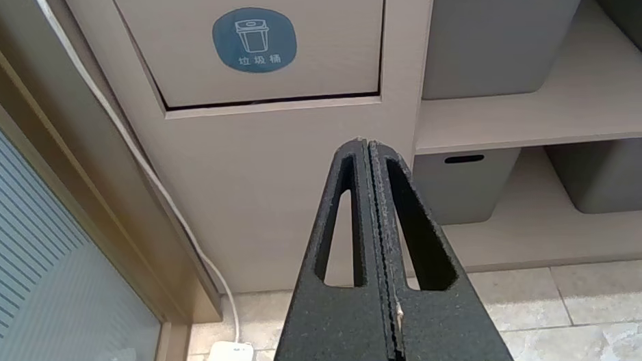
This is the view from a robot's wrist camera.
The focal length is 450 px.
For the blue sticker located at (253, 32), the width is 9.9 cm.
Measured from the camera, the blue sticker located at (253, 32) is 52.9 cm away.
